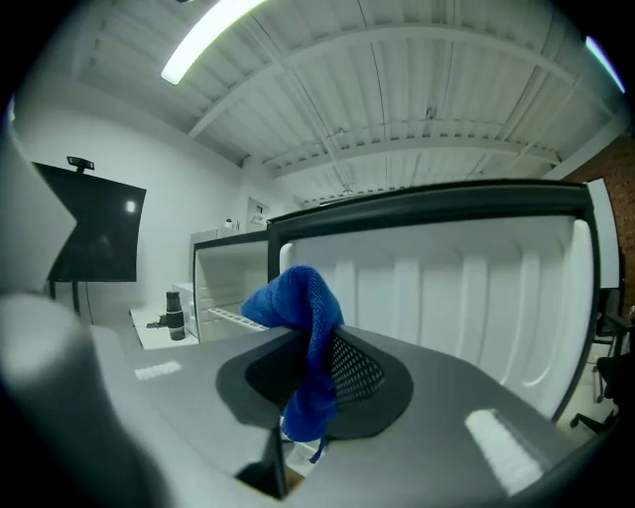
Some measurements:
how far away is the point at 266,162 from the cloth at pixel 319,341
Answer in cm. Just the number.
287.9
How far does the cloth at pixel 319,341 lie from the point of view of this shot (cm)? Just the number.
8.7
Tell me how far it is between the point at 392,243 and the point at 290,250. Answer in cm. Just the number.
11.3
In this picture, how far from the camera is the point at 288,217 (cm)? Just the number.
19.4
